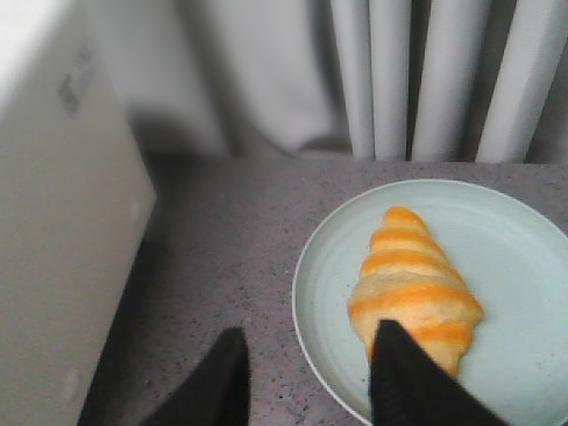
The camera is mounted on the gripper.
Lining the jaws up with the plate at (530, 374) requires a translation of 140 mm to the right and 154 mm down.
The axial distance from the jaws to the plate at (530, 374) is 205 mm.
